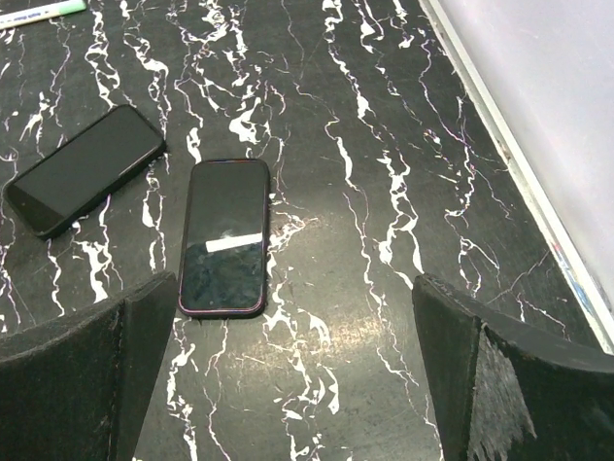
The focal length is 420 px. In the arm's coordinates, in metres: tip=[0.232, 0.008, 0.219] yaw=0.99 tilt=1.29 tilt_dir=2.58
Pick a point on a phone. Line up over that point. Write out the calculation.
Phone: pixel (60, 189)
Spot straight below the gripper: (318, 357)
Gap right in the image ≈ -0.245 m
Gap up in the image ≈ 0.158 m
Image right, in the arm's axes = (cos(yaw), sin(yaw)) = (cos(0.99), sin(0.99)) = (0.549, 0.836)
Image up, in the arm's axes = (-sin(yaw), cos(yaw)) = (-0.836, 0.549)
Move = gap right × image right + gap up × image up = -0.245 × (0.549, 0.836) + 0.158 × (-0.836, 0.549) = (-0.267, -0.118) m
Target = tip + move = (0.232, 0.008) + (-0.267, -0.118) = (-0.035, -0.110) m
Length of the move = √((-0.267)² + (-0.118)²) = 0.292 m
Lined up already (within 0.02 m)? 0.292 ≥ 0.02, so no
